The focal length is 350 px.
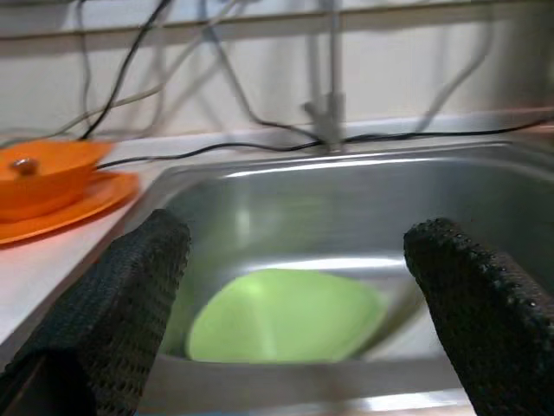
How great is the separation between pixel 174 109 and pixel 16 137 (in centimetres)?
26.9

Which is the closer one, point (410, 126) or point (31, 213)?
point (31, 213)

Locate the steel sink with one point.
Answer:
(364, 208)

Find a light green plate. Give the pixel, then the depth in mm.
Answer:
(282, 315), 462 mm

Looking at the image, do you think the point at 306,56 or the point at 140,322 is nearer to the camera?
the point at 140,322

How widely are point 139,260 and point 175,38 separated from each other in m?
0.545

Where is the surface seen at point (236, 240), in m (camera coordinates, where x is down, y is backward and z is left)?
(0.056, -0.519, 0.058)

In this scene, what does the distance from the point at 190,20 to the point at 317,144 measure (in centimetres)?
26.5

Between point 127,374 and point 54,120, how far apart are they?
2.077 feet

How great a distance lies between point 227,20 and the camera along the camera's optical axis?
50.5 cm

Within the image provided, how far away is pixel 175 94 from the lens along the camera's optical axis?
1.848 feet

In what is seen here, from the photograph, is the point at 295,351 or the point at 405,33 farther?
the point at 405,33

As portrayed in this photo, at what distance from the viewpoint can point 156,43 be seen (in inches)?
20.94

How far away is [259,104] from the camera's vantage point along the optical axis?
1.886 feet

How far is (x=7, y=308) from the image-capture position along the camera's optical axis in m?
0.255

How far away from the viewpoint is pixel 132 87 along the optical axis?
0.556m

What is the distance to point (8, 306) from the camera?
256 millimetres

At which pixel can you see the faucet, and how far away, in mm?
(331, 65), 494 mm

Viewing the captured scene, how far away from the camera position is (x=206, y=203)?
1.574 ft

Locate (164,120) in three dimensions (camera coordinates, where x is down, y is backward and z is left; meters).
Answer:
(-0.137, -0.580, 0.185)
